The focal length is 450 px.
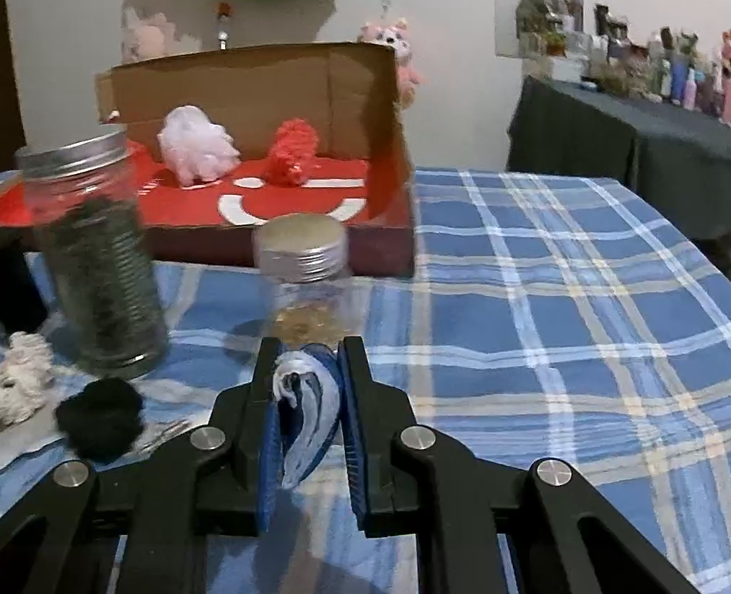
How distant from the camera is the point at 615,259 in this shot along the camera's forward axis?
32.2cm

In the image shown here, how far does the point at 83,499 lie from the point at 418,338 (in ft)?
0.68

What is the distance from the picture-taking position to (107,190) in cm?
16.9

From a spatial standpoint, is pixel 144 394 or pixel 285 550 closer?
pixel 285 550

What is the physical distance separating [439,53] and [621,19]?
56.3 centimetres

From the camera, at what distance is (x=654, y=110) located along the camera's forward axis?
0.84 metres

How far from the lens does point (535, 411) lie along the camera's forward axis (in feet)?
0.63

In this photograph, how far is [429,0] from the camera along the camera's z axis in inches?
42.44

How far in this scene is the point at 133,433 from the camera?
16.8 cm

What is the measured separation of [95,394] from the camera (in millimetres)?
165

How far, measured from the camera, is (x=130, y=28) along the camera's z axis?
43.88 inches

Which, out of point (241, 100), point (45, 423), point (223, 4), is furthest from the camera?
point (223, 4)

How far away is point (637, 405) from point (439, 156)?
126.4 centimetres

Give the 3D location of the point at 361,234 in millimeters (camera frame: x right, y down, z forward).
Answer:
(-2, -39, 278)

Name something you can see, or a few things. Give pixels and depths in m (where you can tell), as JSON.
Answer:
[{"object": "bottles", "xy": [677, 65]}, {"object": "folded blue-white cloth", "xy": [304, 411], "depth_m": 0.103}]

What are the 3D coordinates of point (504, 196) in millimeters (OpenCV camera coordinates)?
(144, -99, 436)

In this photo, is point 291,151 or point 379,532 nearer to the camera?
point 379,532

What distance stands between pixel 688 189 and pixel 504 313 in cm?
67.8
